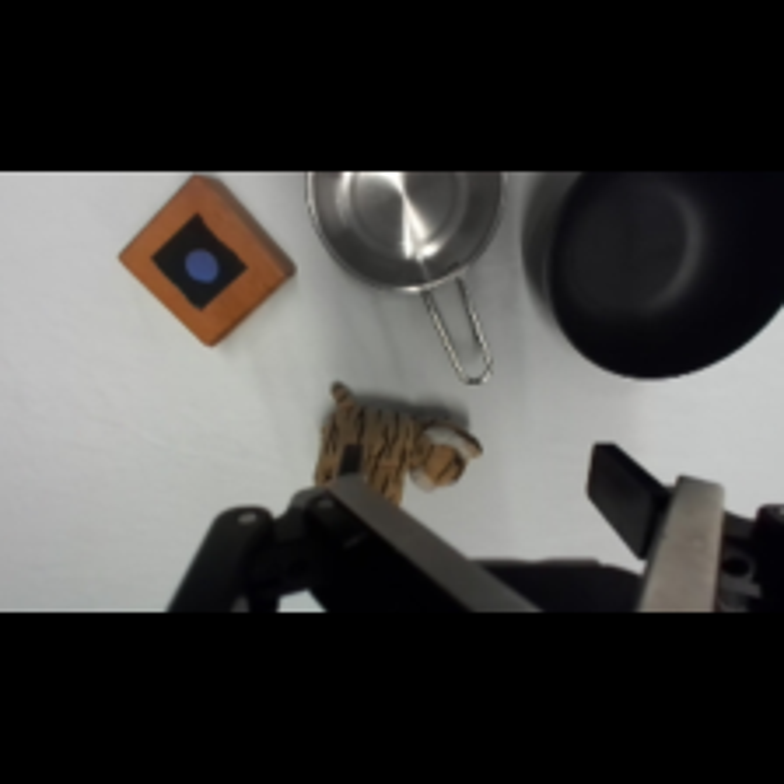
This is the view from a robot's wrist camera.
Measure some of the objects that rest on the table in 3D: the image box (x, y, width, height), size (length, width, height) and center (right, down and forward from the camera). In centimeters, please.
- brown toy tiger: [315, 385, 168, 119]; [12.5, 6.5, 6.4]; [0.4, 4.6, 36.3] cm

